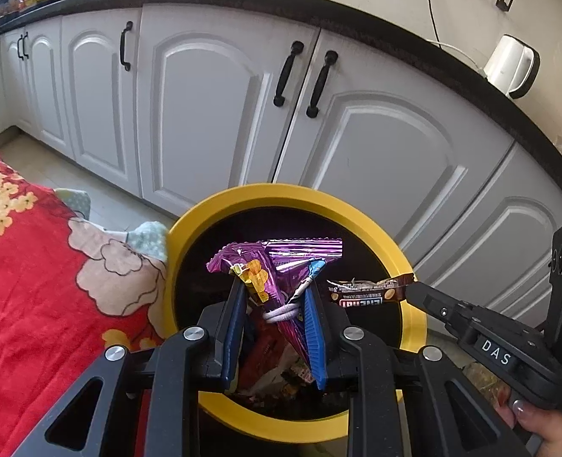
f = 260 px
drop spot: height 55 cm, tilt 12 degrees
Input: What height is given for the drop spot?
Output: 55 cm
Input: what is distance between pixel (433, 142) and pixel (150, 273)
(in centimetres) Roughly is fine. Use a full sentence.
Output: Measured point to point, pixel (433, 142) and pixel (150, 273) are 45 centimetres apart.
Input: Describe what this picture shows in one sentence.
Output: A black gripper holds a shiny purple wrapper over a yellow-rimmed bin in a kitchen with white cupboards, beside a red floral cloth.
Input: What's the z-distance of the brown bar wrapper @ (368, 295) from the camera (centimetres)? Roughly is fine. Use a full sentence.
Output: The image puts the brown bar wrapper @ (368, 295) at a depth of 20 centimetres.
Input: Is the yellow-rimmed bin @ (411, 314) farther from the camera than pixel (74, 123), or is it the other way around? Use a full sentence.
Output: Of the yellow-rimmed bin @ (411, 314) and pixel (74, 123), the camera is farther from pixel (74, 123).
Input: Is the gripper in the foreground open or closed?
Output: The gripper is closed on a wrapper.
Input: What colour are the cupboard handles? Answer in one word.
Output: Black
